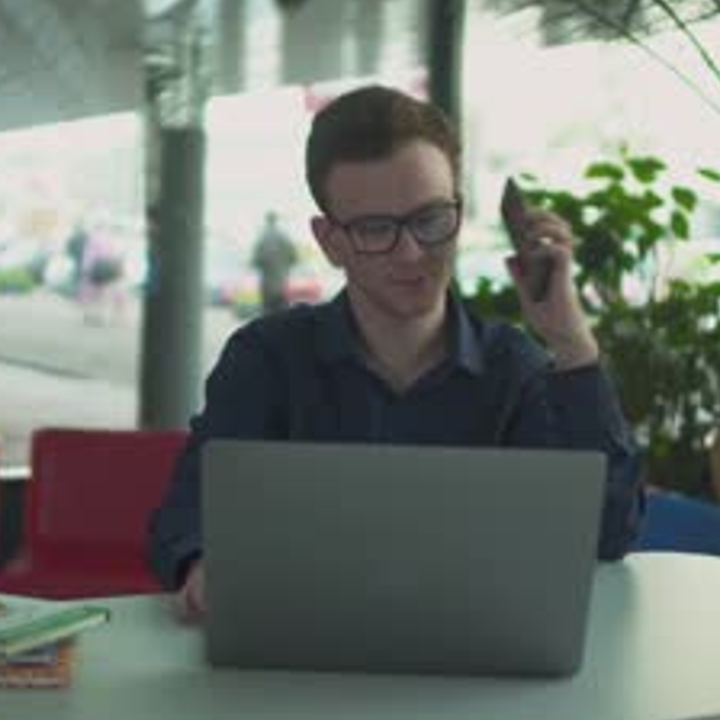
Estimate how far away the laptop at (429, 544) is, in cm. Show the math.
Endpoints: (201, 551), (596, 564)
Physical size ≈ 39.2 cm
Apparent size = √((596 - 201)² + (564 - 551)²) = 395 px
Focal length ≈ 1720 px
Distance from the camera = focal length × physical size / apparent size = 1720 × 39.2 / 395 = 170.7 cm
